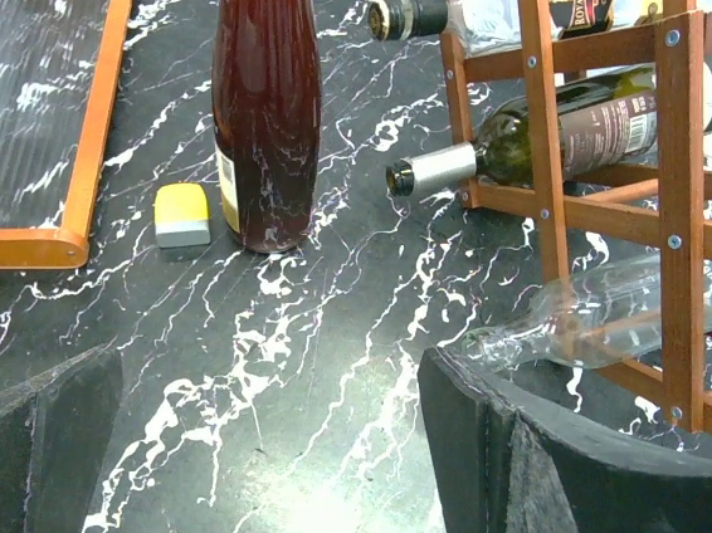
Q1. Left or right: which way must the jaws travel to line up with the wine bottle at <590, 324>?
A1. right

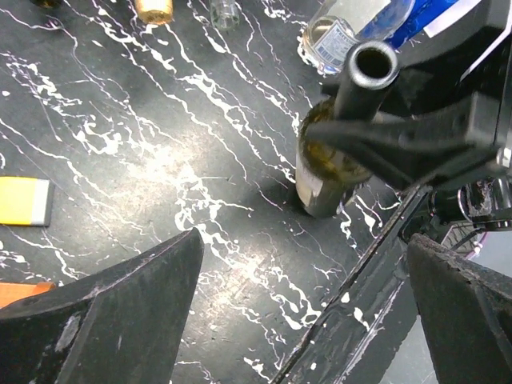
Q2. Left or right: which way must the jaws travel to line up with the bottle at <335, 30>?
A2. right

